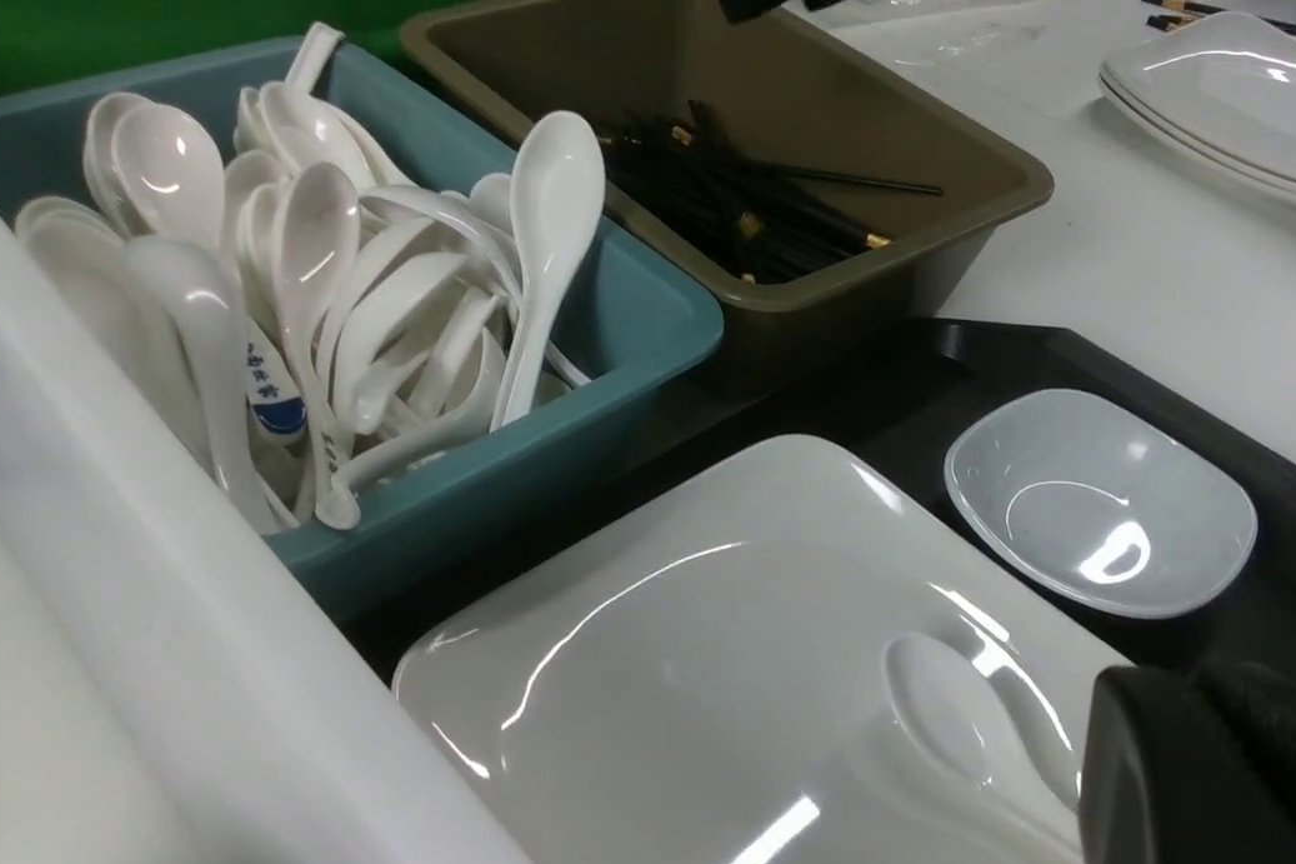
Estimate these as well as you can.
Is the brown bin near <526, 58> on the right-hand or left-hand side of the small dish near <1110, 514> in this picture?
left
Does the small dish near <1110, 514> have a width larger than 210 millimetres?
no
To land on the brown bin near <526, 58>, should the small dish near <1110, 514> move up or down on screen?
up
